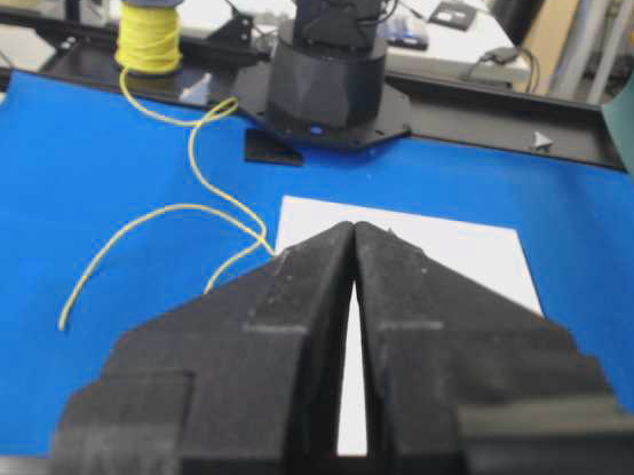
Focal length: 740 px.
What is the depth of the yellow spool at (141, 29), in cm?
83.9
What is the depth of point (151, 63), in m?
0.864
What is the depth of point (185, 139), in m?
0.752
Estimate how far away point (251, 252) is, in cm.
61.0
